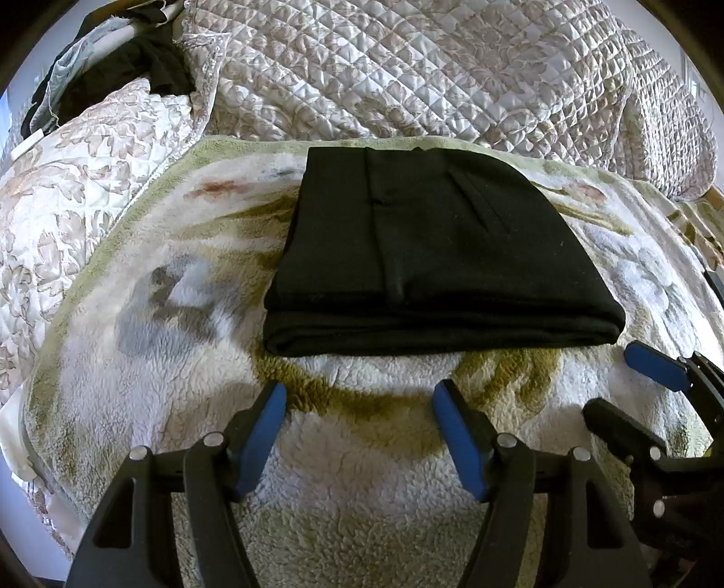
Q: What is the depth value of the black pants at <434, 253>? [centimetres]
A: about 13.2 centimetres
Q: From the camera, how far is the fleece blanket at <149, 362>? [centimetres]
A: about 12.0 centimetres
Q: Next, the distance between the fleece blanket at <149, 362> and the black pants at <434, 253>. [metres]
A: about 0.162 metres
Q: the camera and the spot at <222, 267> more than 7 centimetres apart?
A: yes
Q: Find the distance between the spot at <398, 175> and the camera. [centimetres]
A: about 18.9 centimetres
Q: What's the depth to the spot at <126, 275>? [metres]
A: about 0.164 metres
